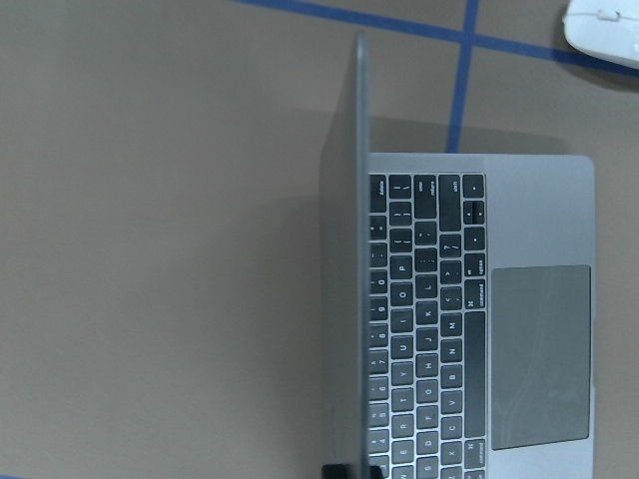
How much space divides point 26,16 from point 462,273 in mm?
379

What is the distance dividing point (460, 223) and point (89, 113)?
289 mm

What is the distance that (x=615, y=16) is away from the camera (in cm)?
35.2

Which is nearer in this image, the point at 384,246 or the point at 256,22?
the point at 384,246

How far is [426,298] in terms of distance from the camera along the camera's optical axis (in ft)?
0.992

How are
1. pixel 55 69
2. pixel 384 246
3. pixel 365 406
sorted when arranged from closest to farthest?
pixel 365 406 < pixel 384 246 < pixel 55 69

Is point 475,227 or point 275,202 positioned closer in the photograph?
point 475,227

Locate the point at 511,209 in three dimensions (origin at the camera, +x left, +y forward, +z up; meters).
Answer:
(-0.127, 0.305, 0.021)

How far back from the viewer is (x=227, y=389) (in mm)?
357

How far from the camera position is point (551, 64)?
0.373 meters

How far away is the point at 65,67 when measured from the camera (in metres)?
0.357

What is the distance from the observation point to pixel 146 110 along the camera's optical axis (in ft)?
1.178

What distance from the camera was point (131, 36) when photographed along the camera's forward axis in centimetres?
36.0

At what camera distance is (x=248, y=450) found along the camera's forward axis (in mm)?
357

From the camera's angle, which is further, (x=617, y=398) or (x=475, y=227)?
(x=617, y=398)

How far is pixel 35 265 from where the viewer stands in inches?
13.91

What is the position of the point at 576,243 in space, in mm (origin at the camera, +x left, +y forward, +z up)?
(-174, 314, -2)

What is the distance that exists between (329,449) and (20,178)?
0.991 ft

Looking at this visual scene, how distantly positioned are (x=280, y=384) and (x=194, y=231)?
0.448 feet

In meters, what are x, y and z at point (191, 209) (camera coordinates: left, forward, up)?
(0.099, 0.359, 0.025)

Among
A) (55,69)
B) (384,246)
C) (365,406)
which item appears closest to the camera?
(365,406)

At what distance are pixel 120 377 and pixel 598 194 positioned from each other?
15.85 inches

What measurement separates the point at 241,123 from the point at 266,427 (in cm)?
23.8
